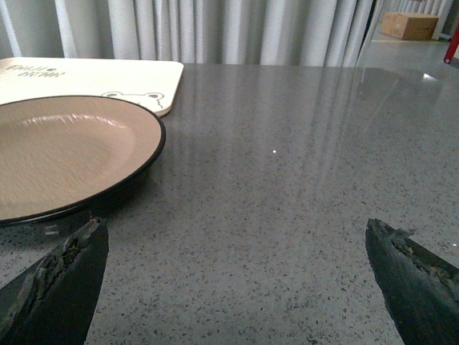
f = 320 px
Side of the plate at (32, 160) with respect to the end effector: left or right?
left
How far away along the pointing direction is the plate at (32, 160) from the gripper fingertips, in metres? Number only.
0.196
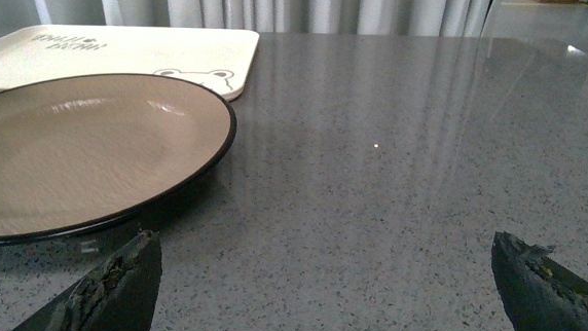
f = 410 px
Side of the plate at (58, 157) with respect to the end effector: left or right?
left
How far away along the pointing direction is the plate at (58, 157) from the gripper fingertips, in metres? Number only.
0.196
